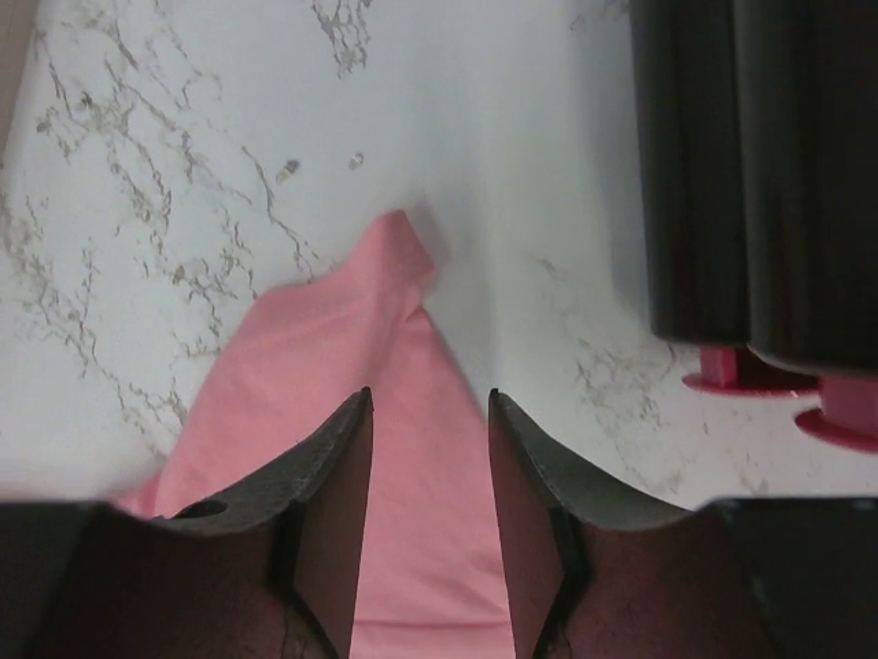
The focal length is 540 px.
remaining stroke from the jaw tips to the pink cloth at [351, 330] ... 0.045 m.
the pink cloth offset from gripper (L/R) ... Left 0.028 m.
